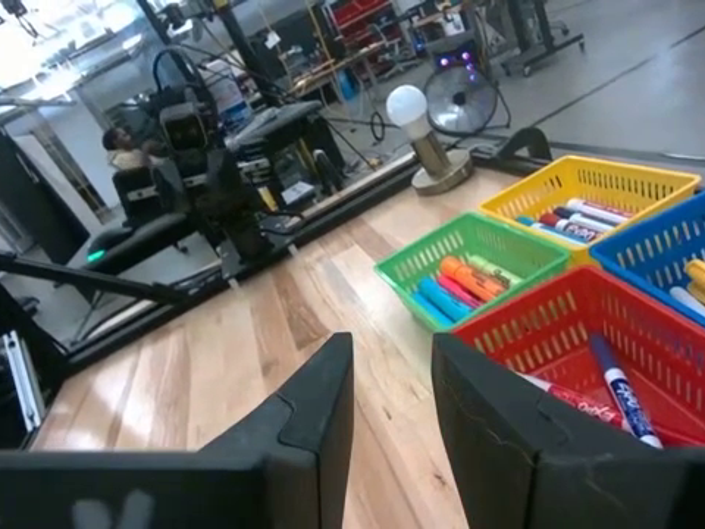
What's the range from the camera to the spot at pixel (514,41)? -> 14.7 ft
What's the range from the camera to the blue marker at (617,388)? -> 0.9 ft
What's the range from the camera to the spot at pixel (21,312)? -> 2.3 ft
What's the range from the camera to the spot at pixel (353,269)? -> 2.0 ft
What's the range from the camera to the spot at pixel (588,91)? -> 11.1 ft
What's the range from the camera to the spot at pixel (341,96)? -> 16.4 ft
